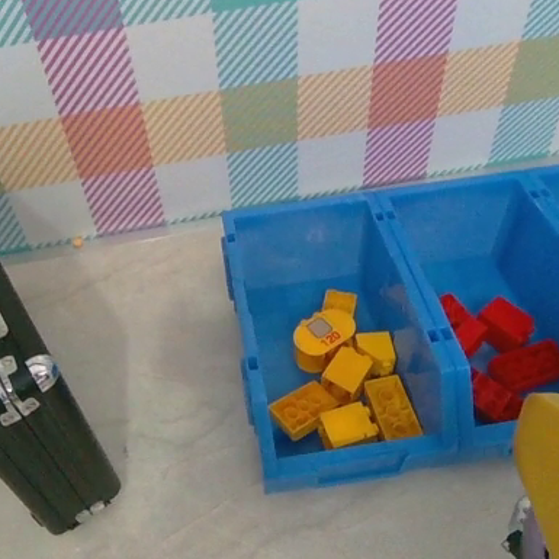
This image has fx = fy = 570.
Which of the black latched case at (5, 395) or the orange-yellow brick at (298, 410) could be photographed in full against the smaller backdrop?
Answer: The orange-yellow brick.
Which one could be packed into the other's tight-fitting case, the black latched case at (5, 395) or the orange-yellow brick at (298, 410)?
Answer: The orange-yellow brick.
